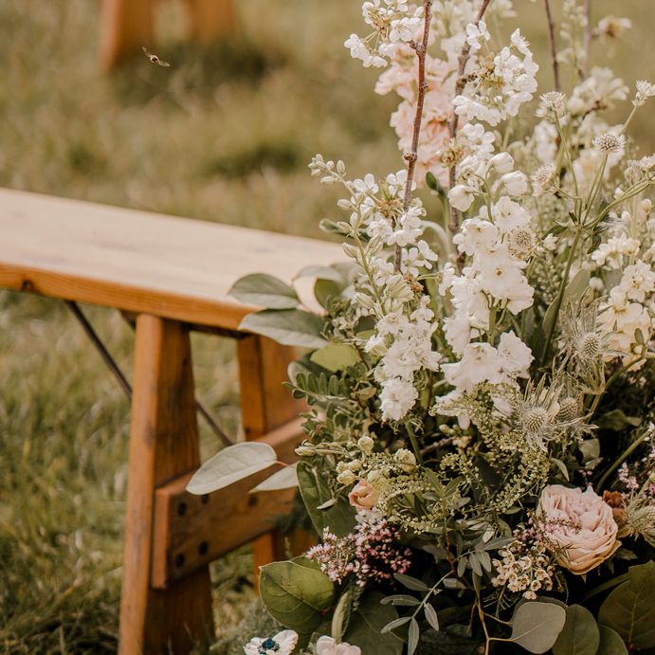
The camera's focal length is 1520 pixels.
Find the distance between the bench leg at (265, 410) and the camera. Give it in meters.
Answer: 1.56 metres.
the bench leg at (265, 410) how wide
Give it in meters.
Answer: 0.07 metres.
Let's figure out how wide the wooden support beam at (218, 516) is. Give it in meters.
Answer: 0.09 metres.
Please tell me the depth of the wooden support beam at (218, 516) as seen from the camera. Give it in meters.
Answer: 1.49 metres.
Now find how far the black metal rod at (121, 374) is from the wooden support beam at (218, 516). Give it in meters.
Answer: 0.18 metres.
